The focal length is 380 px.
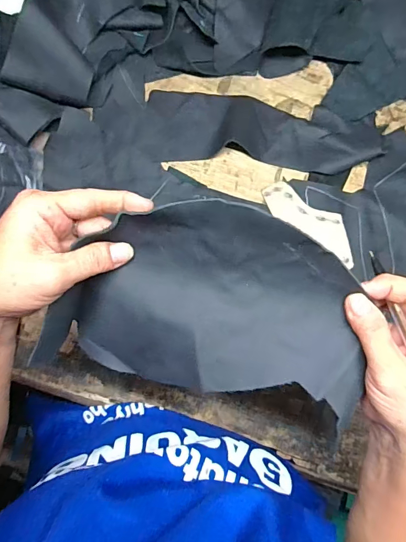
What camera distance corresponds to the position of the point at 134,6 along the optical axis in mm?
472

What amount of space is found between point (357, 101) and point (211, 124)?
0.184 meters

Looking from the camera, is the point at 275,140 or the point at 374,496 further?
the point at 275,140

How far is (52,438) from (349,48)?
58.5 centimetres

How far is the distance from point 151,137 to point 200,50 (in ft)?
0.393

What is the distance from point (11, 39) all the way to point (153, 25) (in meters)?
0.162

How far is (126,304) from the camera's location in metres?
0.271

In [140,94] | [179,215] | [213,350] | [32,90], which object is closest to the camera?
[179,215]

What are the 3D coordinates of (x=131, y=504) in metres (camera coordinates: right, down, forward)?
(-0.048, 0.157, 0.251)

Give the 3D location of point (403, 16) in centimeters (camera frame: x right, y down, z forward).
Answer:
(24.1, -30.5, 47.5)

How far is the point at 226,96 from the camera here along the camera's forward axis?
0.492m

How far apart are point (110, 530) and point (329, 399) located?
159 mm

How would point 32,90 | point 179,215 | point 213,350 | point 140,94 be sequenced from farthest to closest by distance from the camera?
1. point 140,94
2. point 32,90
3. point 213,350
4. point 179,215

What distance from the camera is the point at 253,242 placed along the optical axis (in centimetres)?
24.6

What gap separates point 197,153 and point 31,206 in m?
0.284

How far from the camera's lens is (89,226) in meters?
0.263

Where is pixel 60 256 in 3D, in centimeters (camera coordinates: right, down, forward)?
(-8.8, -0.8, 24.0)

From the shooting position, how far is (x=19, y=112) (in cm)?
44.3

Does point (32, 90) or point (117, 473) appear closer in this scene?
point (117, 473)

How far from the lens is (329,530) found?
279 mm

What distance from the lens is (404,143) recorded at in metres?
0.488

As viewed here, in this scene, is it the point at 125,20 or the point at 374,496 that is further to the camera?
the point at 125,20

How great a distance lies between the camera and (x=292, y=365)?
0.827ft
